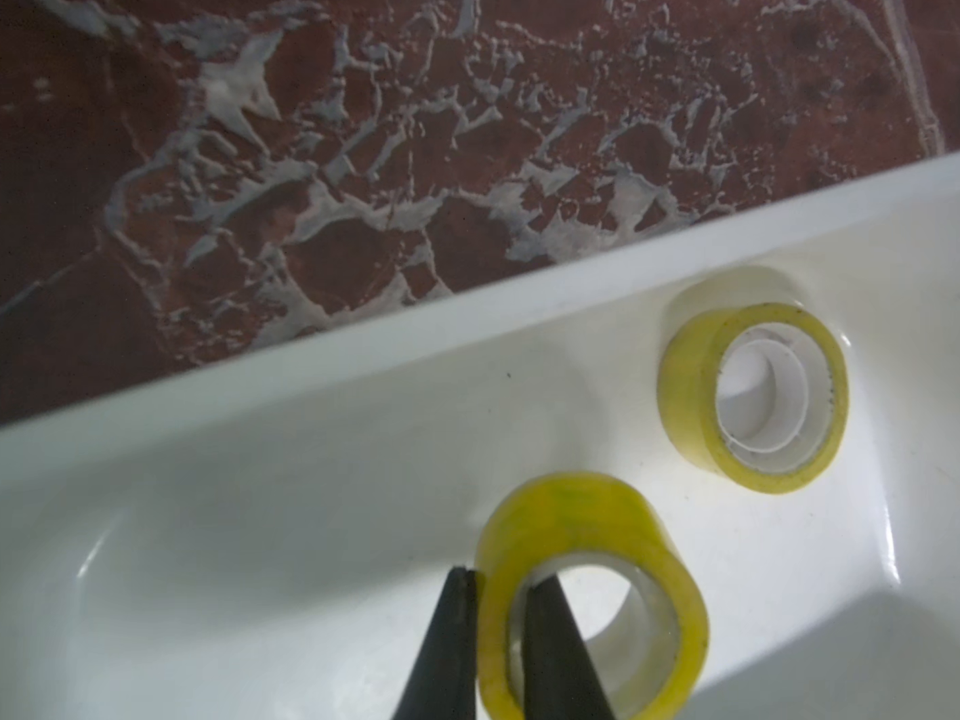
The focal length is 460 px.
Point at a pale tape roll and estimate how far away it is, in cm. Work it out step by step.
Position in the image: (768, 436)
Endpoints: (658, 398), (847, 398)
Size in pixels = 847 - 658 = 189 px
Actual size ≈ 4.9 cm
Distance = focal length * actual size / size in pixels = 460 * 4.9 / 189 = 11.9 cm
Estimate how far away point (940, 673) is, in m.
0.134
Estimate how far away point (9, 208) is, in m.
0.099
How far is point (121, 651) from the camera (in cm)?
10.0
